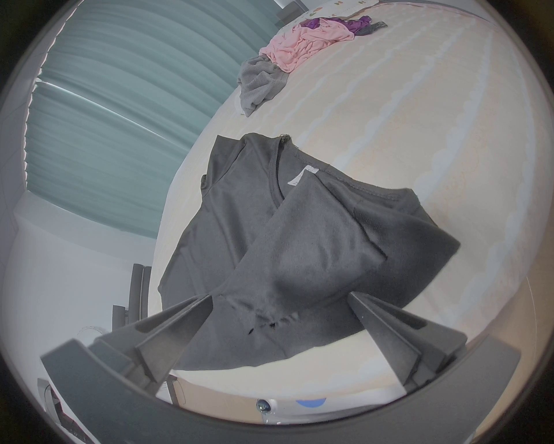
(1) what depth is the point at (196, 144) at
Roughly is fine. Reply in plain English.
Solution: Looks like 924 mm.
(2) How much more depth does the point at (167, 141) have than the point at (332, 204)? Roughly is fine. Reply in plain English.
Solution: About 1077 mm.
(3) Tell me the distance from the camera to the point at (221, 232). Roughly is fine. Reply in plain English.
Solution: I'd estimate 234 mm.
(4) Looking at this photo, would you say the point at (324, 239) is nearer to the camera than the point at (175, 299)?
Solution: yes
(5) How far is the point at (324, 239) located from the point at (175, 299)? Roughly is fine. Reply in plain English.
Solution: Straight line: 394 mm.
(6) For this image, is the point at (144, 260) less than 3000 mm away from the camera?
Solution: yes
